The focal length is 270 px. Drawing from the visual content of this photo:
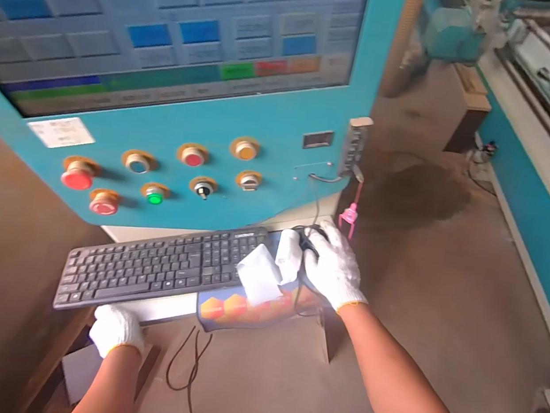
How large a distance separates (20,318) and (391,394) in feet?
4.975

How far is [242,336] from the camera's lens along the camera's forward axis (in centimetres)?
139.1

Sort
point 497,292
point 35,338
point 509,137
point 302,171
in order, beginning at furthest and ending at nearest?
point 509,137
point 497,292
point 35,338
point 302,171

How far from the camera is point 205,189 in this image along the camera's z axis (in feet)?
1.480

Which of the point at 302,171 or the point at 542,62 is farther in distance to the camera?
the point at 542,62

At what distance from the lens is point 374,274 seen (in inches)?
71.15

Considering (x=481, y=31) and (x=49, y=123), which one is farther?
(x=481, y=31)

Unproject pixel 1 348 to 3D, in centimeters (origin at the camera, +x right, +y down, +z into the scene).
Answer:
(-112.9, 58.3, 110.7)

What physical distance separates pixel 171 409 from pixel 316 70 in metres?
1.502

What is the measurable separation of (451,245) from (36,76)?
6.631 feet

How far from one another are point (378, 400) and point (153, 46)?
20.66 inches

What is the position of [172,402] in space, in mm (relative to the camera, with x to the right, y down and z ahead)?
(-476, 907, 1243)

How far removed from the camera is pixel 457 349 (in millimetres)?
1448

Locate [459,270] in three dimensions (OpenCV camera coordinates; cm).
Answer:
(113.8, 39.1, 165.3)

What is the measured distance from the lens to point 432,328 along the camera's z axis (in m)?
1.550

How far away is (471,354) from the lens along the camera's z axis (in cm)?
141.4

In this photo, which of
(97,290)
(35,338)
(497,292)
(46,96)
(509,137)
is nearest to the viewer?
(46,96)

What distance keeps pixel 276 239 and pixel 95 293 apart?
38.0 cm

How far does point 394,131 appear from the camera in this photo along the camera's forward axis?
2.436 metres

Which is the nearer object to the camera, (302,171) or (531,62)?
(302,171)

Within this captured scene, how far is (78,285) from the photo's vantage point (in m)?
0.544

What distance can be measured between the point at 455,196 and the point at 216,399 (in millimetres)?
1884

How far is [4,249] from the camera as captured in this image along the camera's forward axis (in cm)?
112.8
